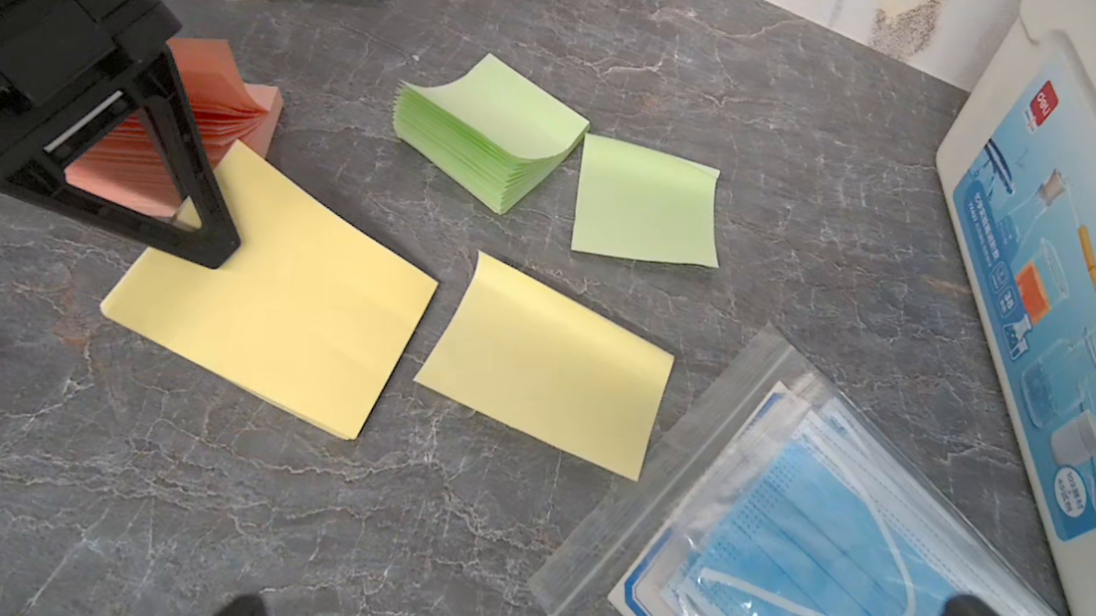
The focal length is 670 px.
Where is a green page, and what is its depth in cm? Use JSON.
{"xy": [645, 200], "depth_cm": 38.0}
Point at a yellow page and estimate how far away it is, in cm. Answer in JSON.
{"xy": [274, 305], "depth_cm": 29.5}
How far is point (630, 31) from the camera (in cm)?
46.9
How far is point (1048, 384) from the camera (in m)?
0.300
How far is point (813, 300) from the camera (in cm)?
35.9
